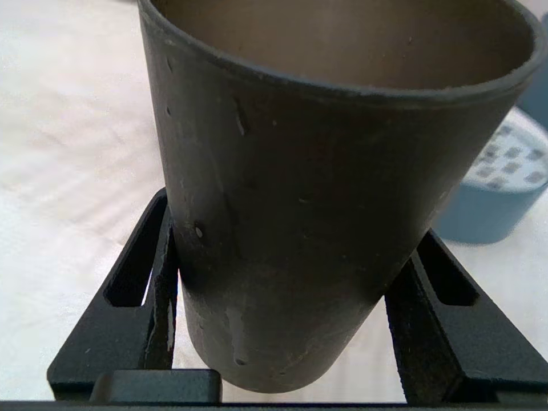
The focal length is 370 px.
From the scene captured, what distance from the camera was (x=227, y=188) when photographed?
0.063m

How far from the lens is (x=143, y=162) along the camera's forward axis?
0.328 meters

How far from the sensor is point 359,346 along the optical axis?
218 millimetres

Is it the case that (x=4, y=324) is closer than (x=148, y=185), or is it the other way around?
(x=4, y=324)

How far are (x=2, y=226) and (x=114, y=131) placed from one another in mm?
149

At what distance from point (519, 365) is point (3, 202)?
0.326 meters

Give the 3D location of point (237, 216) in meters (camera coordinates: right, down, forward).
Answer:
(-0.007, 0.002, 0.067)

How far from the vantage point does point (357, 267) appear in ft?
0.247

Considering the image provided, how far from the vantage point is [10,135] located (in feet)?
1.117

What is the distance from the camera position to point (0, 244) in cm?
23.9

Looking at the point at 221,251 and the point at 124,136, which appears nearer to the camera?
the point at 221,251

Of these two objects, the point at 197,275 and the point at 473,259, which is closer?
the point at 197,275

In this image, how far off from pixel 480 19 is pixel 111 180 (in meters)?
0.288

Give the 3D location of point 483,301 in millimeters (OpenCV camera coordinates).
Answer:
(48, 22, 88)

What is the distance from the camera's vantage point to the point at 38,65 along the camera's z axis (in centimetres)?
45.8

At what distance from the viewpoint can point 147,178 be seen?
0.313m

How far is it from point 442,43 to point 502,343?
6.7 centimetres
